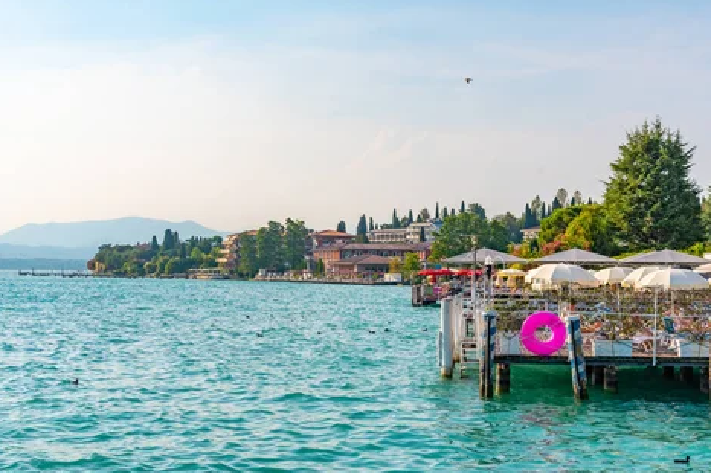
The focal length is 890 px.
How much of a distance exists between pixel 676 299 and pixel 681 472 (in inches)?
760

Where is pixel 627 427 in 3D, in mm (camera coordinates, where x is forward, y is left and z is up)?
(19870, -6040, -4247)

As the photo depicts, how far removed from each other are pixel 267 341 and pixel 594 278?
19.3m

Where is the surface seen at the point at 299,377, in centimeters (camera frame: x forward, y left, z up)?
(2964, 184, -467)

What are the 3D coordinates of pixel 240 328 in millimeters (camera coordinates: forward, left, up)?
(54656, 7029, -5634)

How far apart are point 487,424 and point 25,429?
10.5 meters

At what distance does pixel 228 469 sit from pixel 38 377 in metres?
15.2

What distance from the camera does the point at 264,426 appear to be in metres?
20.6

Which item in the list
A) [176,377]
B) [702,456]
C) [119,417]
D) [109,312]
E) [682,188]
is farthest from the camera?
[109,312]

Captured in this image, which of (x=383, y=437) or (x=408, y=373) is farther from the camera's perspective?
(x=408, y=373)

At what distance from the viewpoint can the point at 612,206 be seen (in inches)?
2471

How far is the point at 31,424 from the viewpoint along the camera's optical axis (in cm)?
2099

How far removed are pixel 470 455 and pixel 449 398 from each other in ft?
20.7

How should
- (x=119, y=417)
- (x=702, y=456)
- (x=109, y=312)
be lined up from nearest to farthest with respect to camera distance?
(x=702, y=456) → (x=119, y=417) → (x=109, y=312)

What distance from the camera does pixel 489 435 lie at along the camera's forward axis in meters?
19.2

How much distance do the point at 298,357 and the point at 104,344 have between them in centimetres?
1091

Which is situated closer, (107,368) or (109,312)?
(107,368)

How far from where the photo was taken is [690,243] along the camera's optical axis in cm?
6081

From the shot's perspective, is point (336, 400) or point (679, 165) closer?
point (336, 400)

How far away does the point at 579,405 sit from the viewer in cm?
2225

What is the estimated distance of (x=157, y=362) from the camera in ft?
113

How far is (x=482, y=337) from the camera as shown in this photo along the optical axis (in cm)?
2374

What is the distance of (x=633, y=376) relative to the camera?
27.7m
